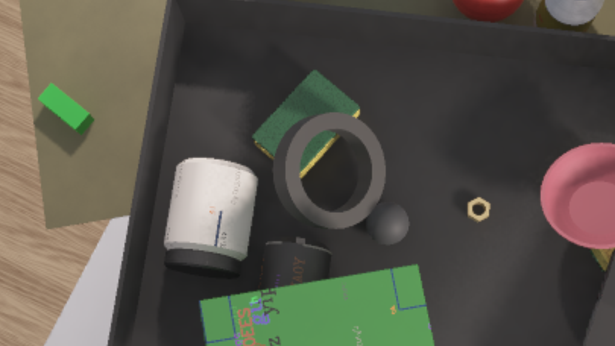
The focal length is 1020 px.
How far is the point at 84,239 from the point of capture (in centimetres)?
188.2

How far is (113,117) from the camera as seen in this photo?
1.01 m

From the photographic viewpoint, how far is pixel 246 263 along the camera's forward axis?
967mm

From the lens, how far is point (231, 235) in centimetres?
90.7

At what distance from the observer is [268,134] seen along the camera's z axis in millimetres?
969

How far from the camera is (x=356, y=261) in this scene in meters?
0.96

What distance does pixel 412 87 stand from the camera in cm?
100.1

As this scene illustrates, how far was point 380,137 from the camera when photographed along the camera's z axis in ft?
3.25

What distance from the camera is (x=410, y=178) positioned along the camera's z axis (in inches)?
38.58
